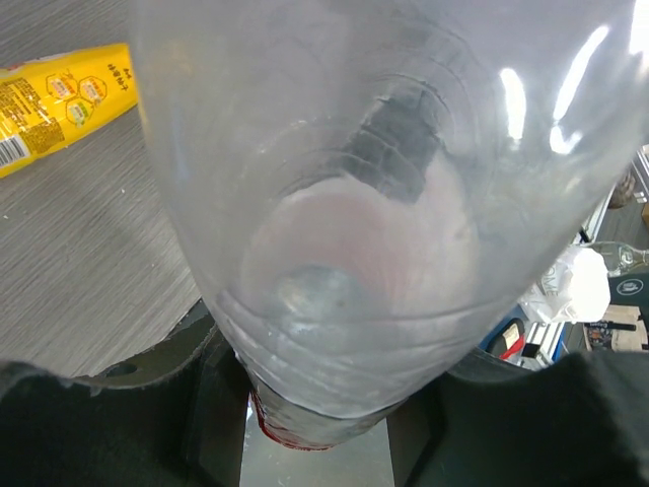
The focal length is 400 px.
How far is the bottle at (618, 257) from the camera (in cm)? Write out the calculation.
Physical size ~ 6.4 cm
Opposite edges: (618, 241), (618, 276)
Size in the image = 276 - 241 = 35 px
Depth = focal length * physical size / size in the image = 400 * 6.4 / 35 = 73.1 cm
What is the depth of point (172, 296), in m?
0.403
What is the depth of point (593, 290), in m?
0.646
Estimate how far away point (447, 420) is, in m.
0.064
